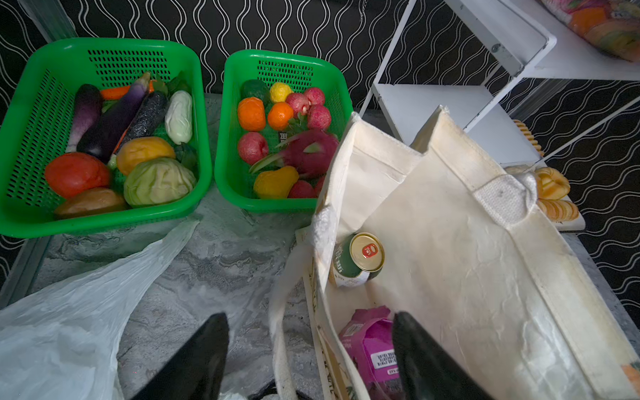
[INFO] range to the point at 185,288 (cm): 37
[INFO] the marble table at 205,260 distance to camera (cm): 40
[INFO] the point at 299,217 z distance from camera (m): 0.47
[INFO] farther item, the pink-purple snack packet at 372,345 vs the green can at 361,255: green can
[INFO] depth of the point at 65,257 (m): 0.35
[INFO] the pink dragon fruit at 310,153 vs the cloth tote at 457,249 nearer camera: cloth tote
